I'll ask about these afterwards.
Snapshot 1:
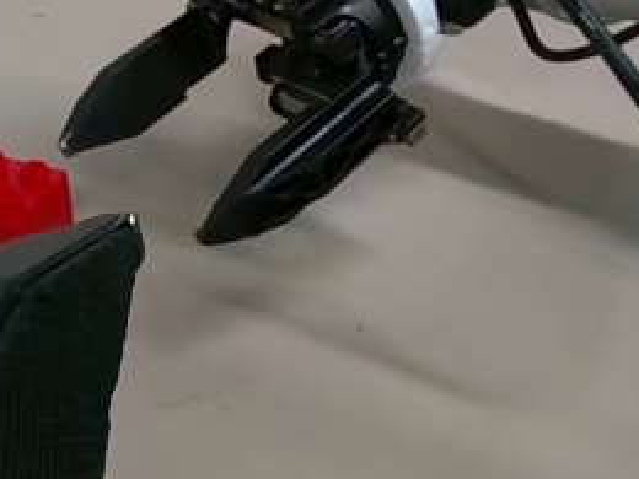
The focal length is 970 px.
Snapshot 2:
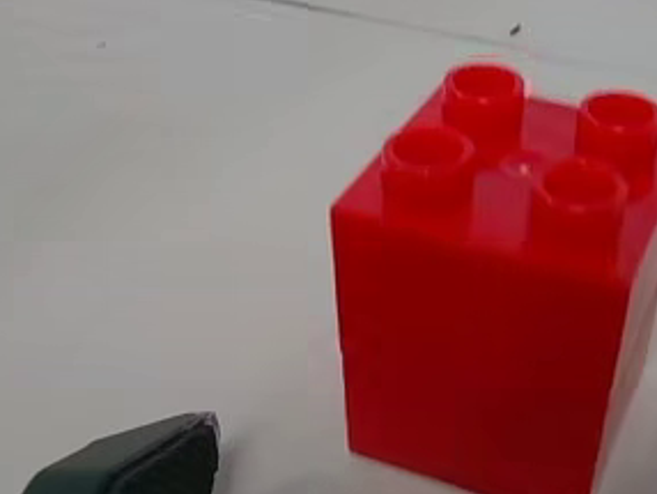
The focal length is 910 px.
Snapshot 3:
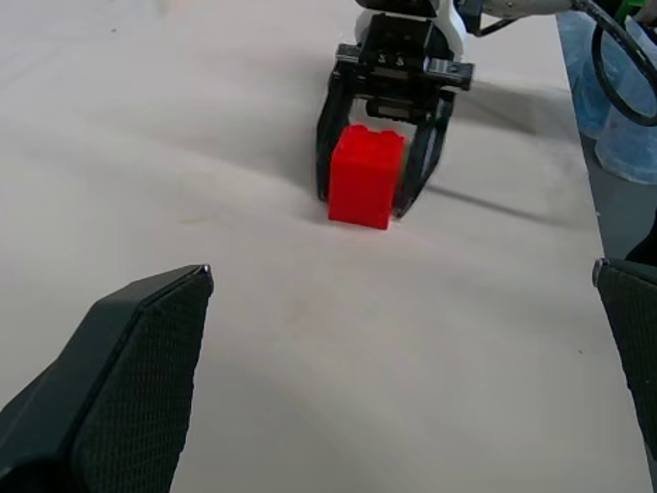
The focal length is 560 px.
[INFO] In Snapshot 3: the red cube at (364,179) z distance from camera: 0.262m
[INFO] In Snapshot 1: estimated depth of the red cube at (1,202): 0.297m
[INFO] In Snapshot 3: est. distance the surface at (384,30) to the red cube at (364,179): 0.093m
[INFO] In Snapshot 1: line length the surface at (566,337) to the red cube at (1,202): 0.182m
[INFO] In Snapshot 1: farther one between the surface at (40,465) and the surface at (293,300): the surface at (293,300)
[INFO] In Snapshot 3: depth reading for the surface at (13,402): 0.065m
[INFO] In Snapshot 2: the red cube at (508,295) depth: 0.093m
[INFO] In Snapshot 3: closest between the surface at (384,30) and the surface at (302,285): the surface at (302,285)
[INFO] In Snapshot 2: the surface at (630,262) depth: 0.089m
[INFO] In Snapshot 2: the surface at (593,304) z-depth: 0.089m
